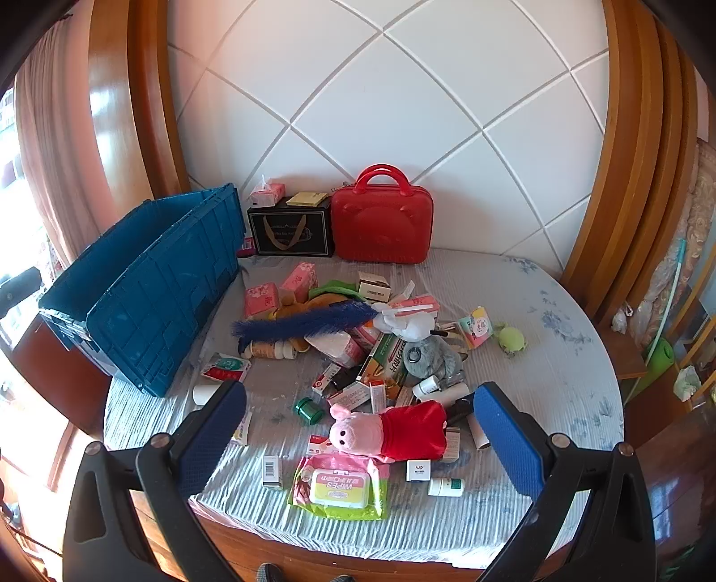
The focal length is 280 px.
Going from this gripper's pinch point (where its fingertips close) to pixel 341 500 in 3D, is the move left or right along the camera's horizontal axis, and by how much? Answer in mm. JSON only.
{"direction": "left", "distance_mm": 27}

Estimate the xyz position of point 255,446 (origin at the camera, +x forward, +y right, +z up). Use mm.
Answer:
(456, -201, -281)

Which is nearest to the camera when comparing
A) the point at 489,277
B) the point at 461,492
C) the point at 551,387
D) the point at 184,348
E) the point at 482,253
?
the point at 461,492

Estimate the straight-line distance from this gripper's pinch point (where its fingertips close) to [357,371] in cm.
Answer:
44.1

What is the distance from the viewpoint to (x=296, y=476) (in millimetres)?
395

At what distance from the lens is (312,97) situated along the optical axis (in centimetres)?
66.6

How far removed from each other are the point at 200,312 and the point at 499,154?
0.984 meters

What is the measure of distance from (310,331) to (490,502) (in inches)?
18.79

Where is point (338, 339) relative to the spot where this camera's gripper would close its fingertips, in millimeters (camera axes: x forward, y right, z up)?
(378, -37, -32)

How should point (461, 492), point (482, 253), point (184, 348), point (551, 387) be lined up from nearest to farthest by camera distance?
point (461, 492), point (551, 387), point (184, 348), point (482, 253)

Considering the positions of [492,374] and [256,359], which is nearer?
[492,374]

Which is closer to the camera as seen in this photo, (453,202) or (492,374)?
(492,374)

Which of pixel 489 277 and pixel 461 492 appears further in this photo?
pixel 489 277

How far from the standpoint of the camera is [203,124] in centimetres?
72.7

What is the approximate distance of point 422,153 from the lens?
752 millimetres

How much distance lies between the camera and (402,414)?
1.337 ft

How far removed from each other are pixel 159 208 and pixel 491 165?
1.148m

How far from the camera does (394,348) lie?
21.10 inches

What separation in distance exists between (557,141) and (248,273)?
113.8cm

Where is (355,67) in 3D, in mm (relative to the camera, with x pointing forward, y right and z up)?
(586, -7, 691)

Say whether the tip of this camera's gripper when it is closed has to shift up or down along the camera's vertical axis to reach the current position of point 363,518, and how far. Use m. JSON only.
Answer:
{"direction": "down", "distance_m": 0.309}

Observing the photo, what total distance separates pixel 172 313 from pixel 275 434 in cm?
33.7

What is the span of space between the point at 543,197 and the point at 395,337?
758mm

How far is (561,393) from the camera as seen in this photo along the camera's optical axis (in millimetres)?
497

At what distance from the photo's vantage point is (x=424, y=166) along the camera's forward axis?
780 mm

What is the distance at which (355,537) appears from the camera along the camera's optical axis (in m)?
0.331

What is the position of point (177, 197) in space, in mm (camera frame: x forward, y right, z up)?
(727, -605, 352)
